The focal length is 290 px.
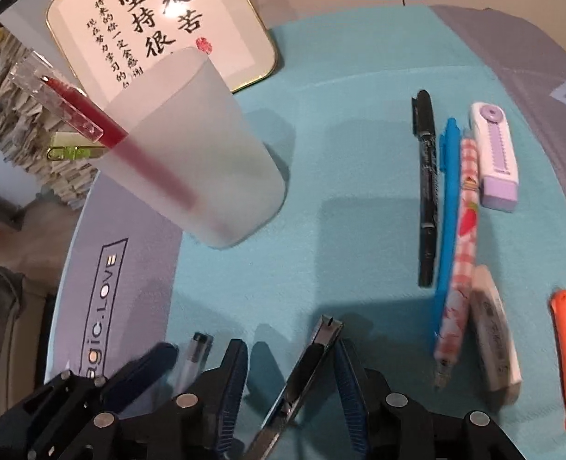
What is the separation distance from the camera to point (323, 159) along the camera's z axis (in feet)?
0.578

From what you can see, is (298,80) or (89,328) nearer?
(89,328)

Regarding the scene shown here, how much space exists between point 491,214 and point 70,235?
180.1 centimetres

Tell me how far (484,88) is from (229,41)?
0.723 feet

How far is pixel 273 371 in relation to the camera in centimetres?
12.5

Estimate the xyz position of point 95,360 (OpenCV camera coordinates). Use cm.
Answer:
(-14.9, 9.5, 17.0)

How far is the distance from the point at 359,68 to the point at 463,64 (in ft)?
0.305

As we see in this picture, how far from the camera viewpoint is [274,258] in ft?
0.510

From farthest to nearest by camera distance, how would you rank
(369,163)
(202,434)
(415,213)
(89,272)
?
(89,272), (369,163), (415,213), (202,434)

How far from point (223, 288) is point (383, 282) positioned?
88 mm

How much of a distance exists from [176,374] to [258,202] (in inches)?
4.30

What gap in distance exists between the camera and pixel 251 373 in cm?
12.9

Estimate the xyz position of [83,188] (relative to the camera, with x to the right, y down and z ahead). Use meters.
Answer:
(-0.999, -0.250, 1.173)

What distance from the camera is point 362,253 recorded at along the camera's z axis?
13.9 cm

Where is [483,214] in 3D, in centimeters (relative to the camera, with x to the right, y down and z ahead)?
(10.5, -1.2, 12.4)

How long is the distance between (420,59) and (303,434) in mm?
282

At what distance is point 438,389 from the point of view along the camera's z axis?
95 millimetres

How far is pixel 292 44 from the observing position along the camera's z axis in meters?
0.273

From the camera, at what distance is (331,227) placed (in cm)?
15.2

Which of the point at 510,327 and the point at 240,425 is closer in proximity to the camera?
the point at 510,327

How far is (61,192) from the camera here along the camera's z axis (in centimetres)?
122.6

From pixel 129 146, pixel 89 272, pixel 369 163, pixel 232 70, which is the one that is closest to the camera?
pixel 129 146

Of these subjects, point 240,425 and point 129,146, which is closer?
point 129,146
